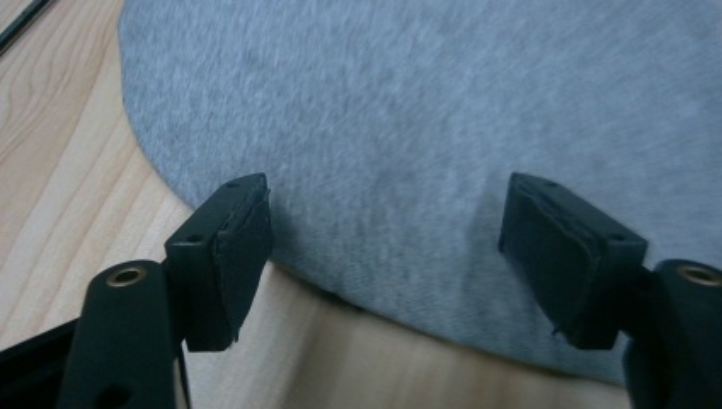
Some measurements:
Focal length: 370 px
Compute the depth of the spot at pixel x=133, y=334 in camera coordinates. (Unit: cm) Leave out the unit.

5.3

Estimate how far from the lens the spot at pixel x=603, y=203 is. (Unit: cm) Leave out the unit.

10.1

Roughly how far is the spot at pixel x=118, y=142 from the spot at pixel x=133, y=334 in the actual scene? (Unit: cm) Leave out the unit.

10.1

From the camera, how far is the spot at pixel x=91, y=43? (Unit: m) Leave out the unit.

0.148

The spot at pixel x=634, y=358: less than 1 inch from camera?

No.

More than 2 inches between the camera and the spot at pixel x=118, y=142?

Yes.

